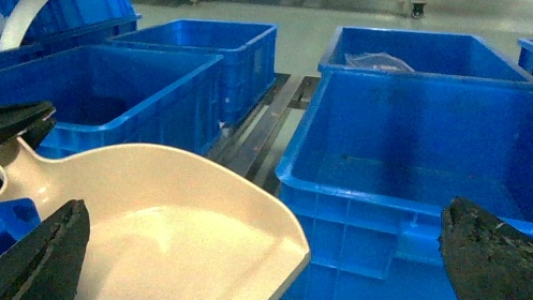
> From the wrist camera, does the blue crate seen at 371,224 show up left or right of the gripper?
Right.
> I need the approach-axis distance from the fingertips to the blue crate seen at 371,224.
7.7 in.
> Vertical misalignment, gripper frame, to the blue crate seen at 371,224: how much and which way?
Down: 7.4 in.
